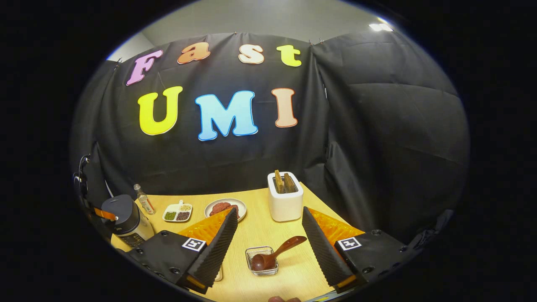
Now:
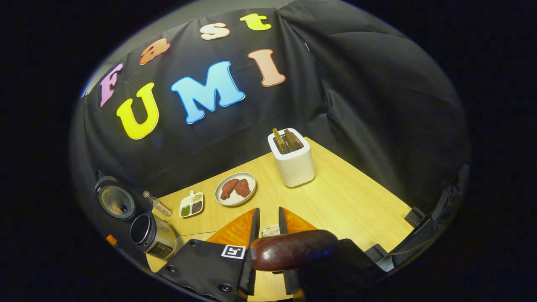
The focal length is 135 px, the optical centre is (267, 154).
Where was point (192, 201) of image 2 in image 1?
[179, 209]
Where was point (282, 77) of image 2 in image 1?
[295, 121]
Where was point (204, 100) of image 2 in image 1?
[220, 123]
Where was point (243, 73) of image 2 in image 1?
[262, 107]
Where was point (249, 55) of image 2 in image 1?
[272, 91]
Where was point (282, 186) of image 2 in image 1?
[270, 219]
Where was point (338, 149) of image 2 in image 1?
[326, 196]
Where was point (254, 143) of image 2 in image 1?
[253, 176]
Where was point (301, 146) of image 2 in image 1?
[296, 190]
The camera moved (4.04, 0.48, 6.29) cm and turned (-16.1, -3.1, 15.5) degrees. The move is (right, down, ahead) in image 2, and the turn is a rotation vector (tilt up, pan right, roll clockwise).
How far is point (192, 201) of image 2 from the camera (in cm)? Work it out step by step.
In image 1: (179, 209)
Lens distortion: too large to triangulate
Depth ≈ 56.8 cm
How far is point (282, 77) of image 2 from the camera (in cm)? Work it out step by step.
In image 1: (295, 121)
Lens distortion: too large to triangulate
Depth ≈ 74.0 cm
